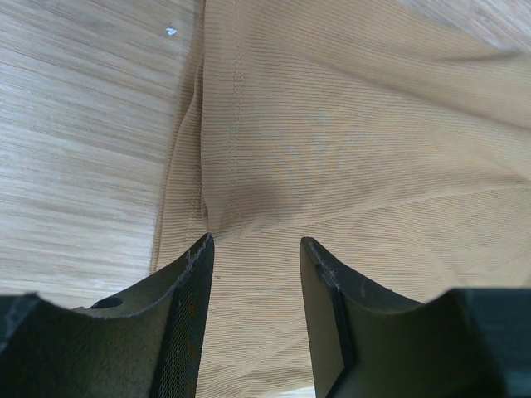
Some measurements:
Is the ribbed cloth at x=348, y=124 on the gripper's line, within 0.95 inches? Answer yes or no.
No

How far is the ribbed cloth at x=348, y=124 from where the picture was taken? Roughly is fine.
Roughly 7 inches

